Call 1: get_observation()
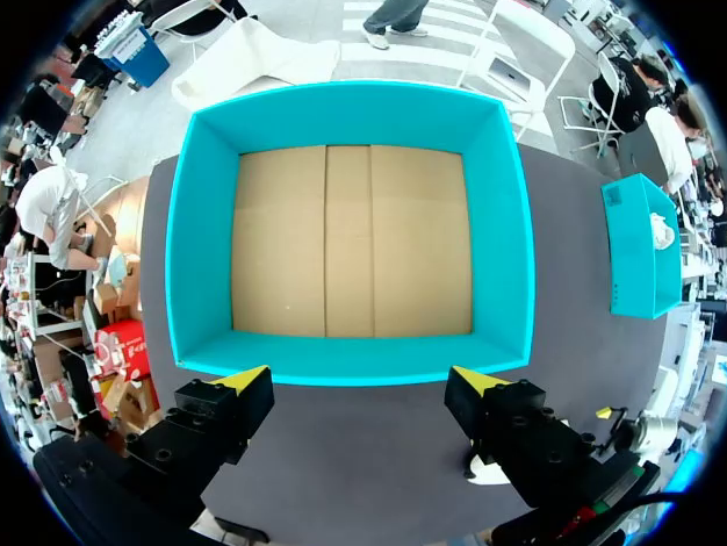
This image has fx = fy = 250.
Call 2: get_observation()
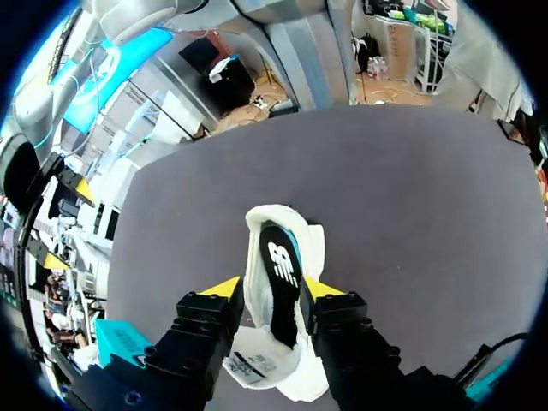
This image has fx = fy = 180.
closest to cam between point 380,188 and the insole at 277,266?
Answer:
The insole at 277,266
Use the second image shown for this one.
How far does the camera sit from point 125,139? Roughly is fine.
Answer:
1.32 m
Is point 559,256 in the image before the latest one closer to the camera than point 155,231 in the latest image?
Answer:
Yes
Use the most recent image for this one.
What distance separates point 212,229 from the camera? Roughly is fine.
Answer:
0.37 m
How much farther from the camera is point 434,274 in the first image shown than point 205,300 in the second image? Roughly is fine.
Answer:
0.25 m
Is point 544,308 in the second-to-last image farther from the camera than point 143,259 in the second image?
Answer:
No
